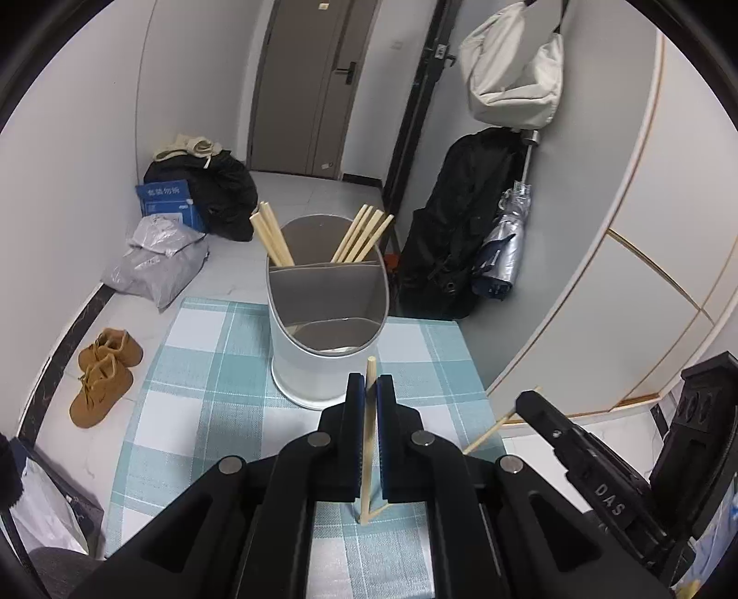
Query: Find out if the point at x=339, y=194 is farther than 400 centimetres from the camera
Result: no
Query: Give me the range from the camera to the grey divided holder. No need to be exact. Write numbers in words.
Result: twenty-four centimetres
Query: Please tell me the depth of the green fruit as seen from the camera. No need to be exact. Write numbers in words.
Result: not visible
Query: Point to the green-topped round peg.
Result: no green-topped round peg visible
